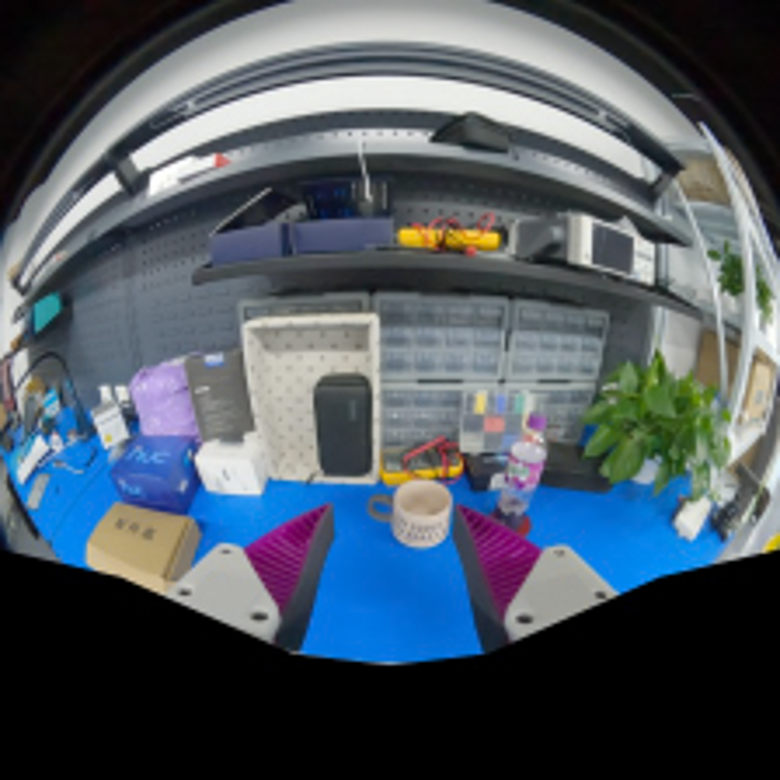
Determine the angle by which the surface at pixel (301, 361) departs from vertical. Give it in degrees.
roughly 0 deg
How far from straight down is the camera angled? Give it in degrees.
roughly 67 deg
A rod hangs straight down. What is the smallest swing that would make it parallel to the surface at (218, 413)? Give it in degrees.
roughly 3 deg
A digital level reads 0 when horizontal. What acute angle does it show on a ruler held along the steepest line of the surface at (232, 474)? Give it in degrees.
roughly 89 deg
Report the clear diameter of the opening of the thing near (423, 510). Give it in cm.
roughly 8.5 centimeters
